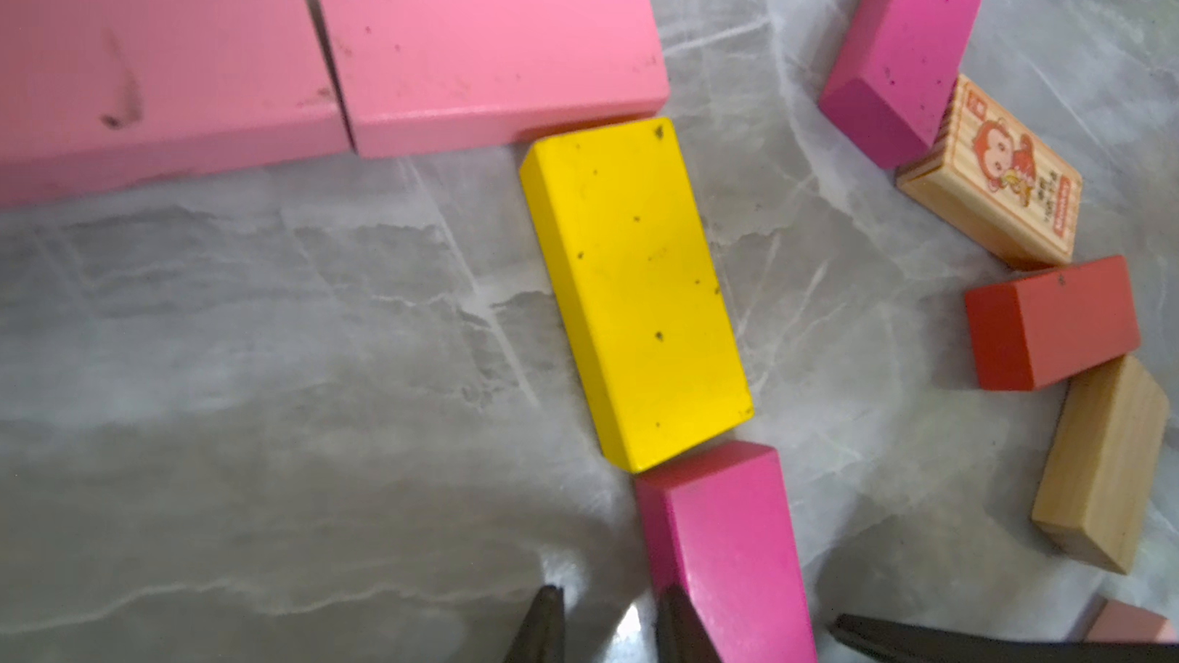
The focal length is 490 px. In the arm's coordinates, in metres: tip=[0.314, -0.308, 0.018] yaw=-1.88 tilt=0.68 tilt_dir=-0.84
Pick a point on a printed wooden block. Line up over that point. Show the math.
Printed wooden block: at (994, 189)
Spot straight below the gripper: (596, 602)
Error right in the picture ≈ 0.112 m
Error up in the picture ≈ 0.093 m
Picture right, in the arm's axes = (cos(yaw), sin(yaw)) = (cos(-1.88), sin(-1.88)) = (-0.304, -0.953)
Picture up, in the arm's axes = (-sin(yaw), cos(yaw)) = (0.953, -0.304)
Move = error right * picture right + error up * picture up = 0.112 * (-0.304, -0.953) + 0.093 * (0.953, -0.304) = (0.055, -0.135) m
Target = tip + move = (0.314, -0.308) + (0.055, -0.135) = (0.369, -0.443) m
Distance to move = sqrt(0.055^2 + (-0.135)^2) = 0.146 m
Lined up before the move (within 0.02 m)? 0.146 >= 0.02, so no
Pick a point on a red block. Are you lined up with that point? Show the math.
Red block: at (1054, 322)
Spot straight below the gripper: (596, 602)
Error right in the picture ≈ 0.136 m
Error up in the picture ≈ 0.059 m
Picture right, in the arm's axes = (cos(yaw), sin(yaw)) = (cos(-1.88), sin(-1.88)) = (-0.304, -0.953)
Picture up, in the arm's axes = (-sin(yaw), cos(yaw)) = (0.953, -0.304)
Move = error right * picture right + error up * picture up = 0.136 * (-0.304, -0.953) + 0.059 * (0.953, -0.304) = (0.015, -0.148) m
Target = tip + move = (0.314, -0.308) + (0.015, -0.148) = (0.329, -0.456) m
Distance to move = sqrt(0.015^2 + (-0.148)^2) = 0.149 m
Lined up (within 0.02 m)? 0.149 >= 0.02, so no
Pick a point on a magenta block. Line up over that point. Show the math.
Magenta block: at (729, 590)
Spot straight below the gripper: (596, 602)
Error right in the picture ≈ 0.022 m
Error up in the picture ≈ 0.005 m
Picture right, in the arm's axes = (cos(yaw), sin(yaw)) = (cos(-1.88), sin(-1.88)) = (-0.304, -0.953)
Picture up, in the arm's axes = (-sin(yaw), cos(yaw)) = (0.953, -0.304)
Move = error right * picture right + error up * picture up = 0.022 * (-0.304, -0.953) + 0.005 * (0.953, -0.304) = (-0.002, -0.022) m
Target = tip + move = (0.314, -0.308) + (-0.002, -0.022) = (0.312, -0.330) m
Distance to move = sqrt((-0.002)^2 + (-0.022)^2) = 0.022 m
Lined up before the move (within 0.02 m)? 0.022 >= 0.02, so no
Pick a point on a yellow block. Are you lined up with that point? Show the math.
Yellow block: at (637, 289)
Spot straight below the gripper: (596, 602)
Error right in the picture ≈ 0.002 m
Error up in the picture ≈ 0.059 m
Picture right, in the arm's axes = (cos(yaw), sin(yaw)) = (cos(-1.88), sin(-1.88)) = (-0.304, -0.953)
Picture up, in the arm's axes = (-sin(yaw), cos(yaw)) = (0.953, -0.304)
Move = error right * picture right + error up * picture up = 0.002 * (-0.304, -0.953) + 0.059 * (0.953, -0.304) = (0.056, -0.020) m
Target = tip + move = (0.314, -0.308) + (0.056, -0.020) = (0.370, -0.328) m
Distance to move = sqrt(0.056^2 + (-0.020)^2) = 0.059 m
Lined up (within 0.02 m)? 0.059 >= 0.02, so no
